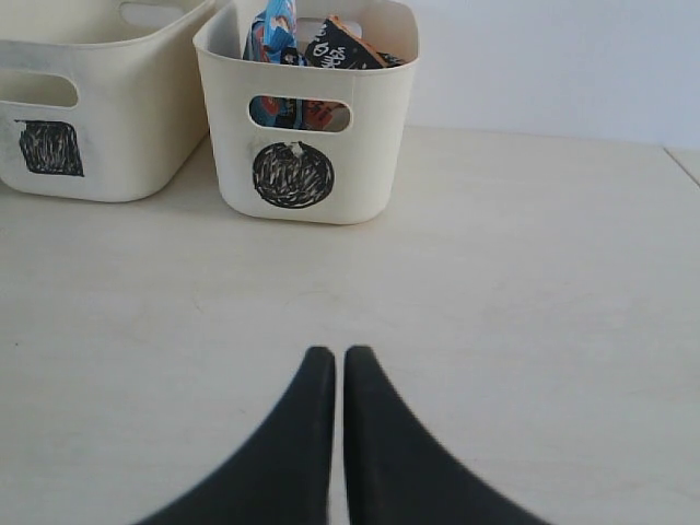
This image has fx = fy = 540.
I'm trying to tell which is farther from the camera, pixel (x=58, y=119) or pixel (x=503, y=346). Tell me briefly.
Pixel (x=58, y=119), by depth.
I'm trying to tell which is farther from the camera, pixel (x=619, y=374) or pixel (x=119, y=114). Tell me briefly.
Pixel (x=119, y=114), by depth.
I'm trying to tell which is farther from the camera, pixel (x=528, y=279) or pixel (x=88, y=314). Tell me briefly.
Pixel (x=528, y=279), by depth.
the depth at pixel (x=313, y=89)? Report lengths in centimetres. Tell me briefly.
About 38.9 centimeters.
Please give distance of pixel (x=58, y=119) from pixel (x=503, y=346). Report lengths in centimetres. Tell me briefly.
Around 37.8 centimeters, point to point.
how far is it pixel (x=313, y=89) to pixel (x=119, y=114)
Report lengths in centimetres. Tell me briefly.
~16.1 centimeters
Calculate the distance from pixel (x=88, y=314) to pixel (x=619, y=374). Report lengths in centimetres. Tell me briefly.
It comes to 35.9 centimeters.
